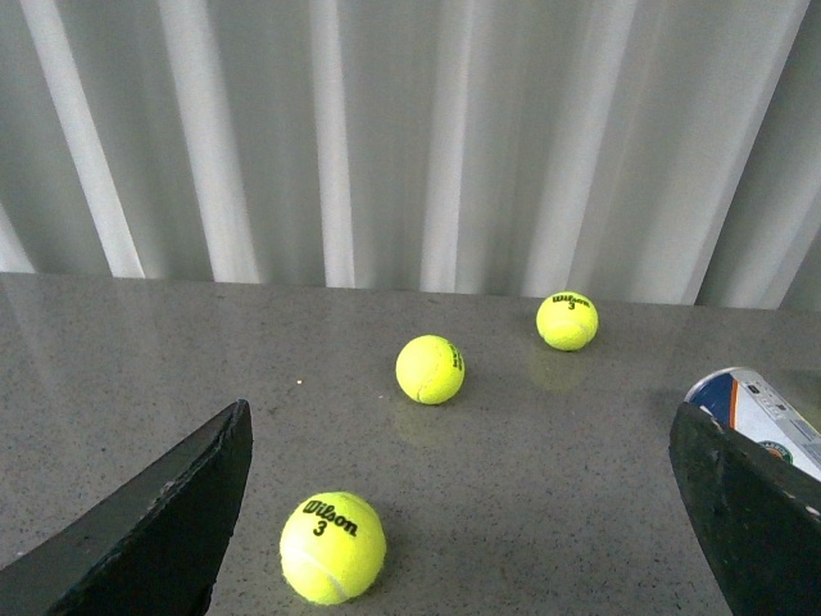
gripper-closest of the yellow ball @ (x=331, y=544) and the can: the yellow ball
